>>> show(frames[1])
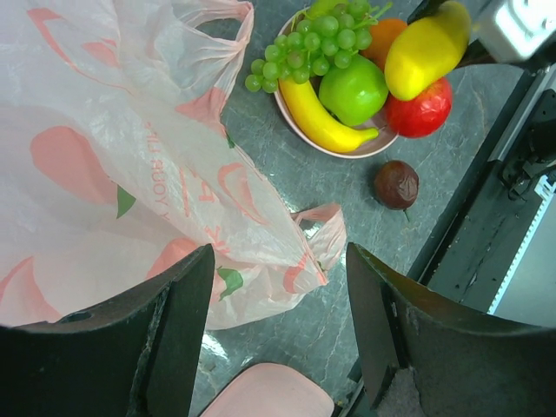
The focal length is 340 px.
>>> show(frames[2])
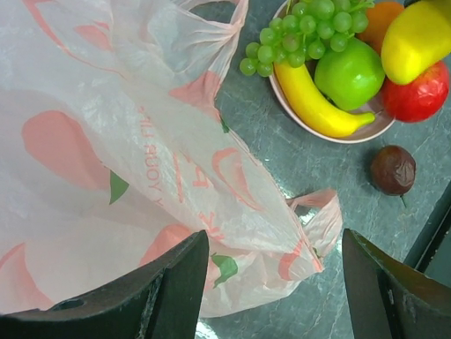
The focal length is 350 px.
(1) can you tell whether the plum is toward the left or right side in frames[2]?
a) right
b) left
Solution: a
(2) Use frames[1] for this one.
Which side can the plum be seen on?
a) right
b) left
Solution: a
